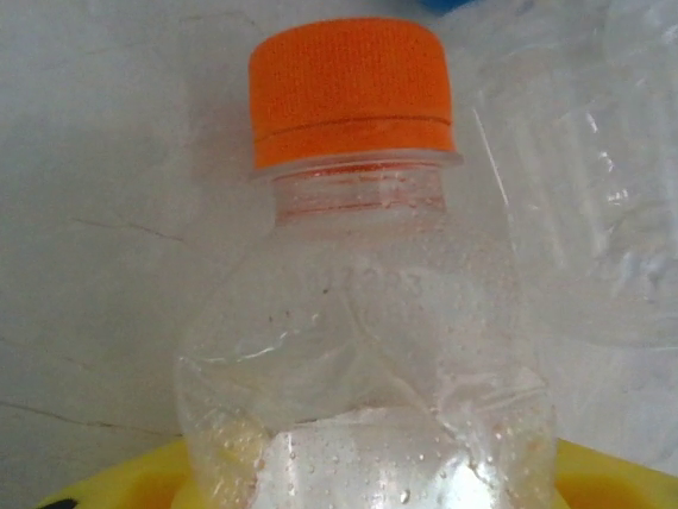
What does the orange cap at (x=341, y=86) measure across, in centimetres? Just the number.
1.9
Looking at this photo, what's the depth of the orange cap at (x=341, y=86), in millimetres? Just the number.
64
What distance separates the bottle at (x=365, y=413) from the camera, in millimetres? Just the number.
54
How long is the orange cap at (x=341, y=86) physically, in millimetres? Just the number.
30
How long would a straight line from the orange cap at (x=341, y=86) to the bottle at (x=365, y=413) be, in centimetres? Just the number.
4.3
